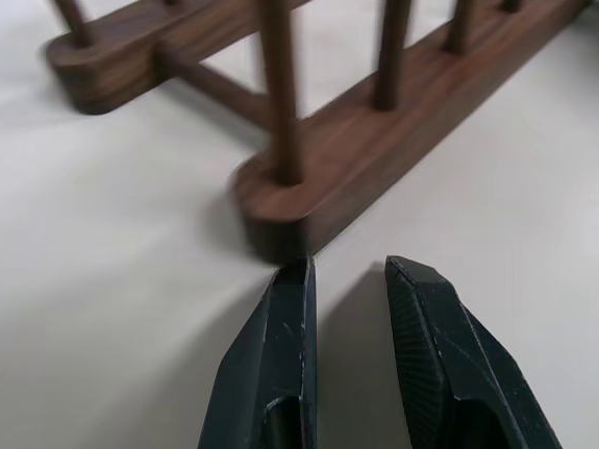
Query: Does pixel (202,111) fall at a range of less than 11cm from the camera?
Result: no
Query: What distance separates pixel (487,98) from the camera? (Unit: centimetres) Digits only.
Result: 15.1
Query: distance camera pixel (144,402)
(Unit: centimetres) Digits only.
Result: 9.0
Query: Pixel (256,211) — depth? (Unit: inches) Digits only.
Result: 3.8
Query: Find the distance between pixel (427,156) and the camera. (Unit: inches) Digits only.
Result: 5.3
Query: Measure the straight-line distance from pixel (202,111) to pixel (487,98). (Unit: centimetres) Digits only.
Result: 10.5
